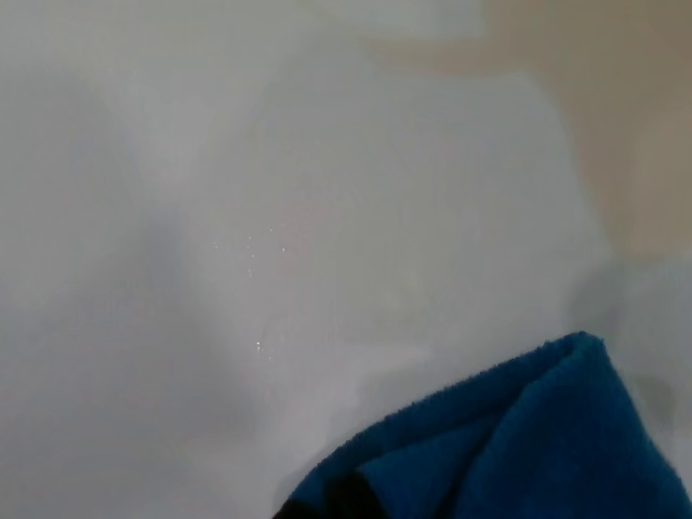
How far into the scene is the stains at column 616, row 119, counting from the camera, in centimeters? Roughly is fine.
19 cm.

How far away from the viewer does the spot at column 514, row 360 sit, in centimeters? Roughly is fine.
18 cm.

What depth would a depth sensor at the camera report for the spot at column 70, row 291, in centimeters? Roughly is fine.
19 cm.

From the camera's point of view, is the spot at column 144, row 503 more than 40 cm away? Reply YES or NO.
NO.

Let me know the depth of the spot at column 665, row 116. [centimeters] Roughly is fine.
19 cm.

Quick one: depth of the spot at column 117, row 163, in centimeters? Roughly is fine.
19 cm.

